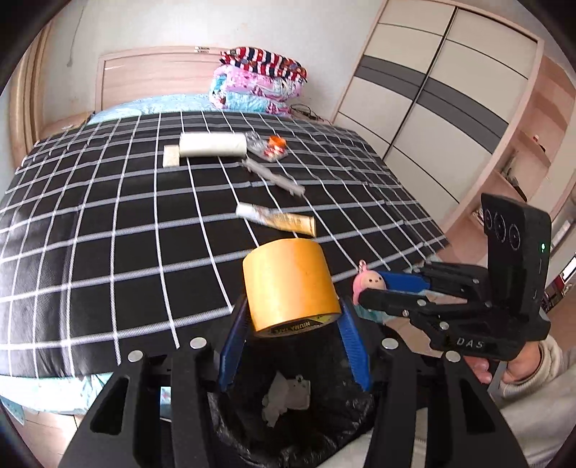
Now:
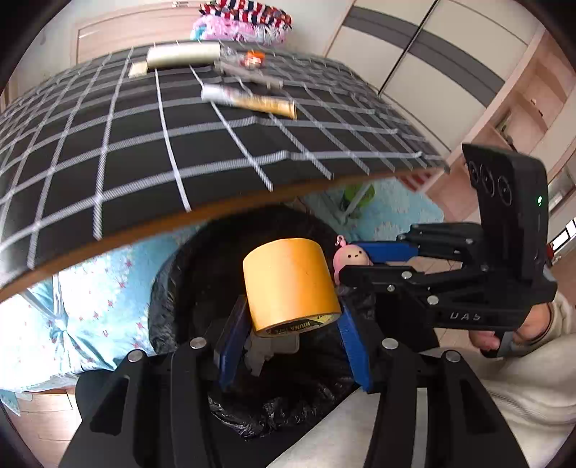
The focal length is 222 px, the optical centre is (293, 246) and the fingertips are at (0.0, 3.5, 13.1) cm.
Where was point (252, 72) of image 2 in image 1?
[276, 172]
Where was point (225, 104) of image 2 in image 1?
[256, 223]
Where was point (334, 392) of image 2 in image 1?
[336, 443]
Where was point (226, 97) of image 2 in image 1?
[258, 217]
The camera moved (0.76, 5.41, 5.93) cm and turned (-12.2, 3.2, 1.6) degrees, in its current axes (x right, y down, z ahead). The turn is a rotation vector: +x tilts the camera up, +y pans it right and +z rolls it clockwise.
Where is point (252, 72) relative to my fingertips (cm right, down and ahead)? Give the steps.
In image 1: (276, 172)
Lens distortion: too large to triangulate
Depth ≈ 20.1 cm
Right of the camera ≈ -5.0 cm
Down from the camera ≈ -20.8 cm
From the fingertips = (right, down, depth) − fingertips = (-5.0, -20.8, 20.1) − (0.0, 3.5, 13.1) = (-5.0, -24.3, 7.0) cm
Is that point where the fingertips would close? no
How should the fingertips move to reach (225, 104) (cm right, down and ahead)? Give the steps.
In image 1: (256, 223)
Lens distortion: too large to triangulate
Depth ≈ 16.1 cm
Right of the camera ≈ -6.1 cm
Down from the camera ≈ -12.6 cm
From the fingertips = (right, down, depth) − fingertips = (-6.1, -12.6, 16.1) − (0.0, 3.5, 13.1) = (-6.1, -16.1, 3.0) cm
Is that point where the fingertips would close? no
